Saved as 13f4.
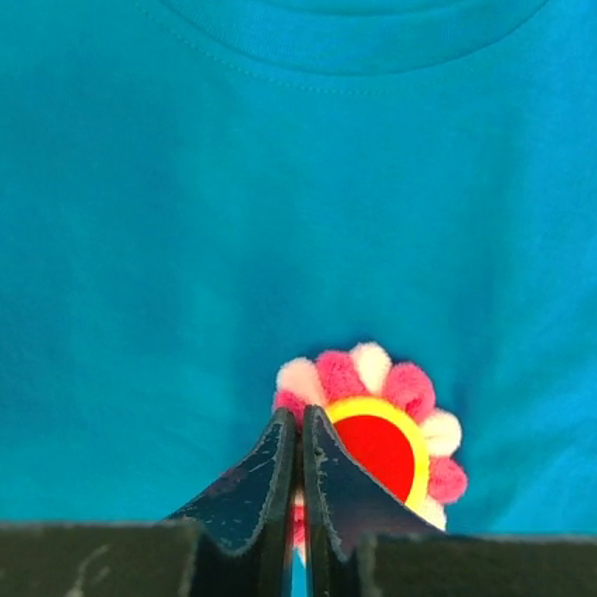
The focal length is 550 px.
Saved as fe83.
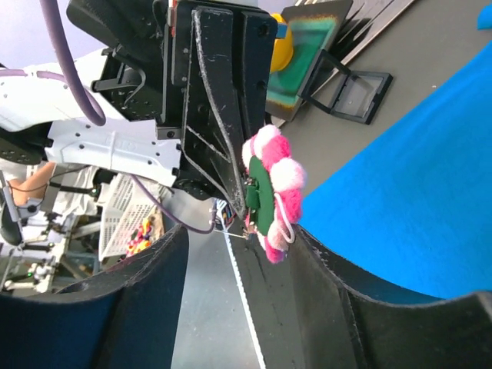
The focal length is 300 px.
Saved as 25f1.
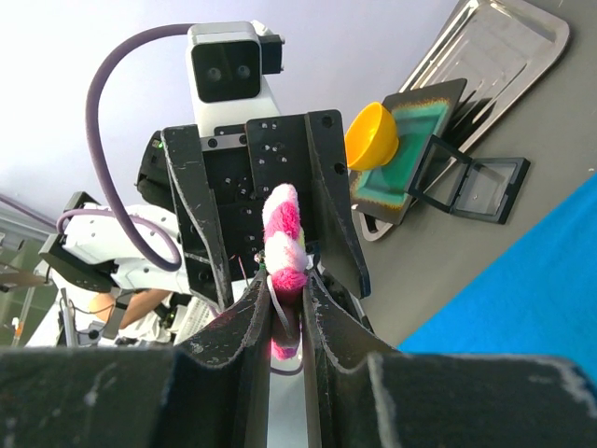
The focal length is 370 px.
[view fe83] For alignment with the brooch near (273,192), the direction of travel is right.
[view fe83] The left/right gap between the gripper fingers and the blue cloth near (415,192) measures 7 inches to the right.
